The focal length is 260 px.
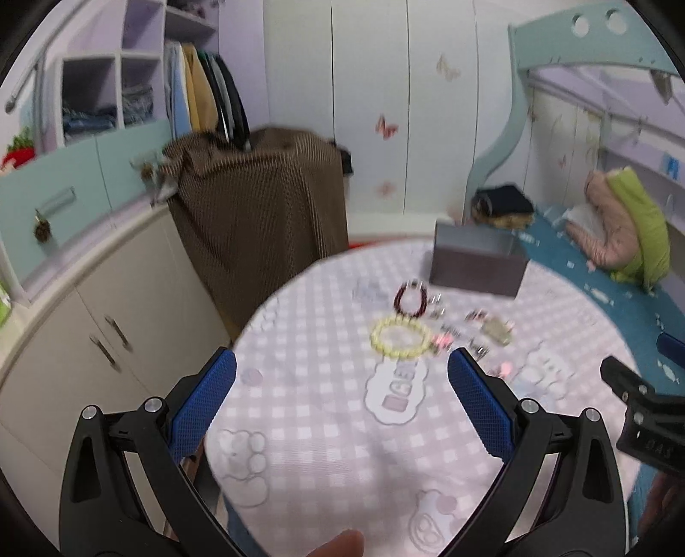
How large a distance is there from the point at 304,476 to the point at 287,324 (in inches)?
7.59

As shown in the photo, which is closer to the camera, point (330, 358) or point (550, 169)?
point (330, 358)

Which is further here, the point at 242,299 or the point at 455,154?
the point at 455,154

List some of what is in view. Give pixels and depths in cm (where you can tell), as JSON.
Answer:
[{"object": "pale yellow bead bracelet", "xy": [401, 337]}, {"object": "dark red bracelet", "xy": [411, 299]}, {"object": "open grey box", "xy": [475, 268], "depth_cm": 33.2}]

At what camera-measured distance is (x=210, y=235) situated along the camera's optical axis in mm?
783

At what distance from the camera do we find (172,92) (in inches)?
25.15

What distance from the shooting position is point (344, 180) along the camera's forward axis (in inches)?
54.93

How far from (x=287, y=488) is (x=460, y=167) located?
156.3 centimetres

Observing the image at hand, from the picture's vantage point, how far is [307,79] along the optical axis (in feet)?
3.54

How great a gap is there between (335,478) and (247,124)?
4.649 feet

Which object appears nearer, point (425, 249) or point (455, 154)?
point (425, 249)

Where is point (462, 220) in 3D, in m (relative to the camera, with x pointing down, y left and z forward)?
(-0.338, -0.734, 1.477)

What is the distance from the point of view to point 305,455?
186 millimetres

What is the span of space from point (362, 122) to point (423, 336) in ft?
4.16

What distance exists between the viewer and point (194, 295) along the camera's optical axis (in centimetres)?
84.5

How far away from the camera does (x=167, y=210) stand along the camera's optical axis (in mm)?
689

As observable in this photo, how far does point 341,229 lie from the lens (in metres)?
1.06

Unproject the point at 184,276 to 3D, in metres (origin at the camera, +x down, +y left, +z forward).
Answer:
(0.004, 0.548, 0.792)
